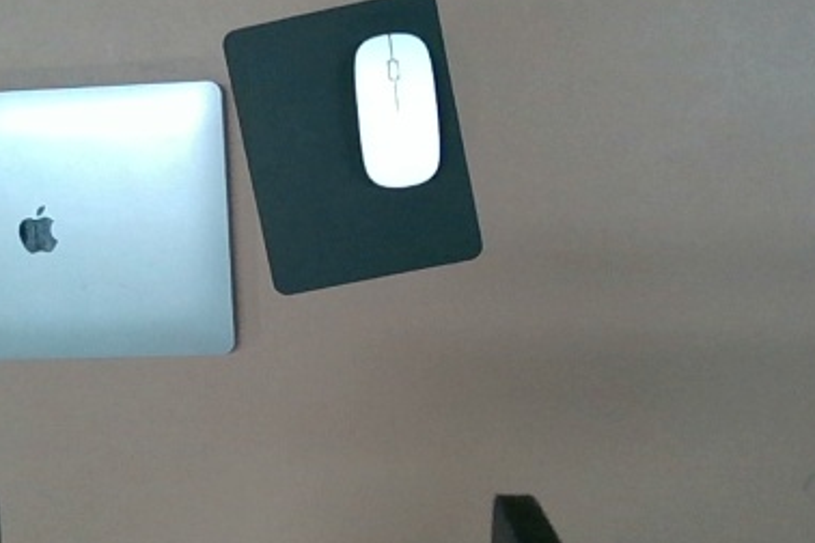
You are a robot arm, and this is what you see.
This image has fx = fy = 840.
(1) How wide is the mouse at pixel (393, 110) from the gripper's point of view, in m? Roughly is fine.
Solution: about 0.06 meters
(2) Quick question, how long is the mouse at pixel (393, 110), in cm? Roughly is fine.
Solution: about 11 centimeters
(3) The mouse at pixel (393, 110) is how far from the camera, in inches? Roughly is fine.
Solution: about 24 inches
